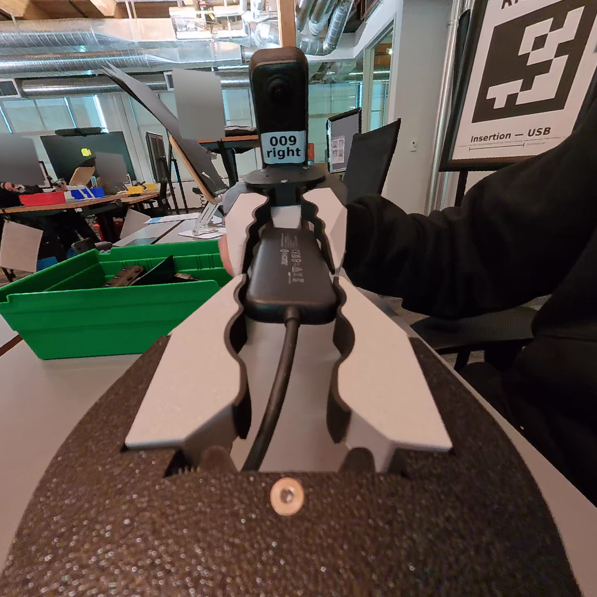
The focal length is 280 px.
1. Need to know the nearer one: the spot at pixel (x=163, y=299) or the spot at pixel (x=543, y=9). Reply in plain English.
Should be the spot at pixel (x=163, y=299).
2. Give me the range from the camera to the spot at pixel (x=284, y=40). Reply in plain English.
Somewhere near 3.221 meters.
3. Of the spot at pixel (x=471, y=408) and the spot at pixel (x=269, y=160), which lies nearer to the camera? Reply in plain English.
The spot at pixel (x=471, y=408) is closer.
